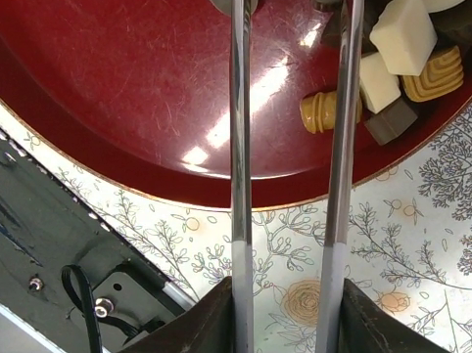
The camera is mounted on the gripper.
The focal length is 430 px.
Which direction of camera yaw, right or left, would take the cream-white chocolate at (379, 81) farther from the middle of the image?
left
Sorting the image centre and the cream-white chocolate at (379, 81) by x descending, which comes first, the centre or the object?
the object
